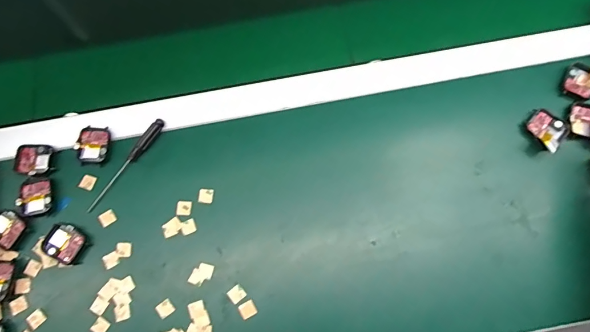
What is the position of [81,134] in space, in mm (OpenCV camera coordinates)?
(-254, -37, 456)

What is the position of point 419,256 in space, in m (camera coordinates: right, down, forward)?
(0.138, 0.101, 0.423)

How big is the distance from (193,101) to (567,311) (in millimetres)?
478

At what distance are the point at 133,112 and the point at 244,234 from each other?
20.4cm

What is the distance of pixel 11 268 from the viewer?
424mm

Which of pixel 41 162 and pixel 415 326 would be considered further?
pixel 41 162

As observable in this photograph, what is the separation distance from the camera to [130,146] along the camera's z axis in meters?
0.458

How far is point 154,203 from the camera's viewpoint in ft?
1.454

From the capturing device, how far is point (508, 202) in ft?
1.428

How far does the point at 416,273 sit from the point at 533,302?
123mm

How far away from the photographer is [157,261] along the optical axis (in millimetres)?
428

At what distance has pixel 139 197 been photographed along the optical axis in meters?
0.447

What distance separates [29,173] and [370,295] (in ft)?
1.359

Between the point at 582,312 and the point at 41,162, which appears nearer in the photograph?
the point at 582,312

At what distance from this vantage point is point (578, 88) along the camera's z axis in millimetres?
460

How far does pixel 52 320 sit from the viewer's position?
1.358ft

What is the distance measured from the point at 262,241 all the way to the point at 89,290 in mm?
196

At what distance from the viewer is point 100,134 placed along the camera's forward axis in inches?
18.05

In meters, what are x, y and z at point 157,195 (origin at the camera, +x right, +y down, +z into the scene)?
(-0.160, 0.035, 0.445)

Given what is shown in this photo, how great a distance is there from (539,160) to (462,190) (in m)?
0.102

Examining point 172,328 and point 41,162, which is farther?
point 41,162
